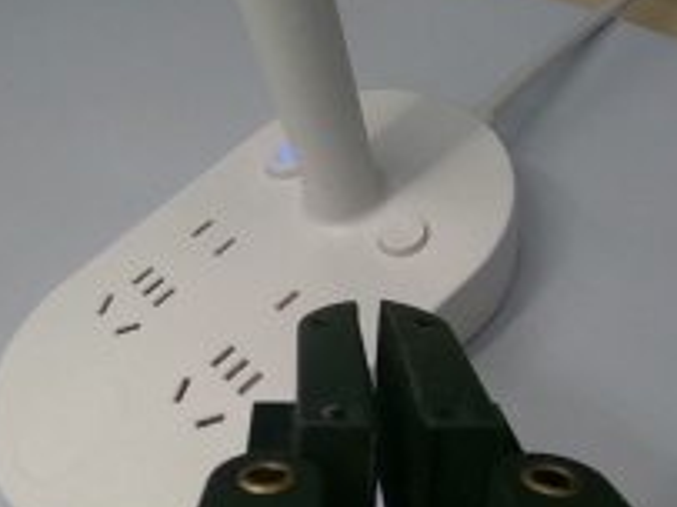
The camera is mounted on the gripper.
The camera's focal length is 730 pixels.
I want to know how far the spot at pixel 478,298 is from the camera. Report lengths in cm. Just the number.
Answer: 20.6
Would you say the spot at pixel 68,335 is behind the spot at pixel 161,118, depth-wise, from the camera's view? (yes/no)
Answer: No.
How do the spot at pixel 228,505 and the spot at pixel 258,71 compare, which is closer to the camera?
Answer: spot at pixel 228,505
Does the spot at pixel 245,411 appear closer to the camera than the spot at pixel 375,31 in this picture? (yes/no)
Answer: Yes.
How far are the spot at pixel 68,335 and the spot at pixel 375,31 from each other in cm? Just the number.
Answer: 19.1
